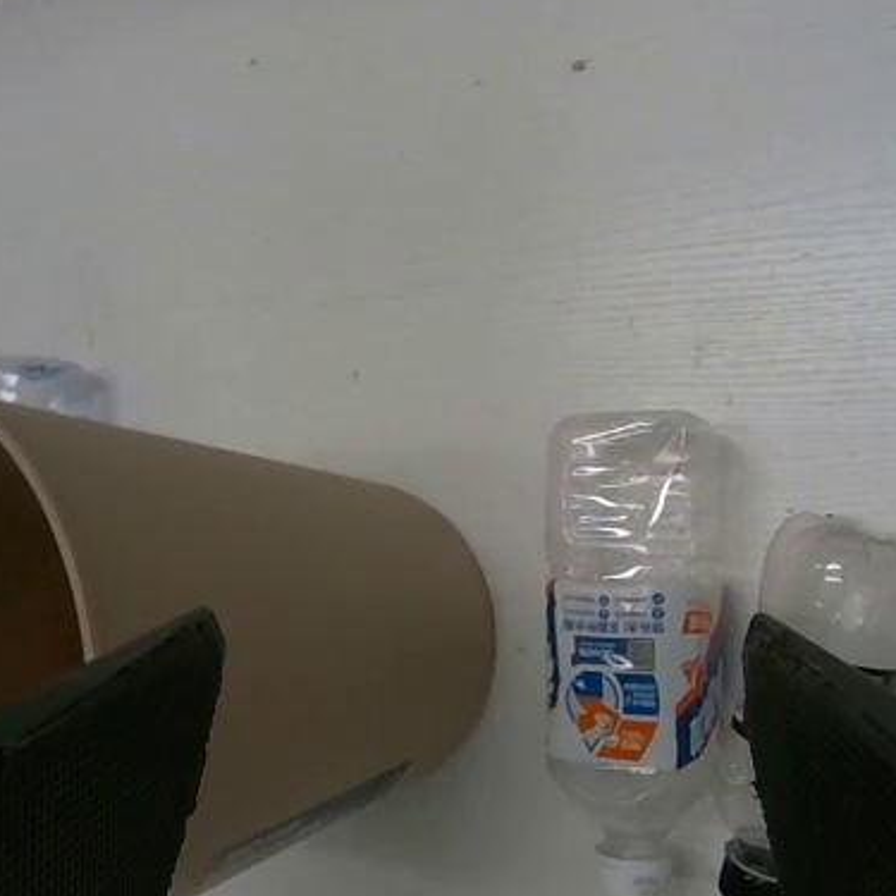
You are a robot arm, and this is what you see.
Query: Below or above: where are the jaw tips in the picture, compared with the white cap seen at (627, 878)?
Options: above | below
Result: above
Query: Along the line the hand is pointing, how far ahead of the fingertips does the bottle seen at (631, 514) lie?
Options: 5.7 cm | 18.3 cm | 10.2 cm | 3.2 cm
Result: 18.3 cm
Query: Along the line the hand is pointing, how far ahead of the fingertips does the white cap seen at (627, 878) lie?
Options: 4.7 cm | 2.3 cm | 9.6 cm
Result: 4.7 cm
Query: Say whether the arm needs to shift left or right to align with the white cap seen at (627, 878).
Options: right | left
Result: right
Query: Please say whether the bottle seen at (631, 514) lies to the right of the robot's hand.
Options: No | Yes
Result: Yes
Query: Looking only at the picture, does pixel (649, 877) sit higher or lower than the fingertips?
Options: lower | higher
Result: lower
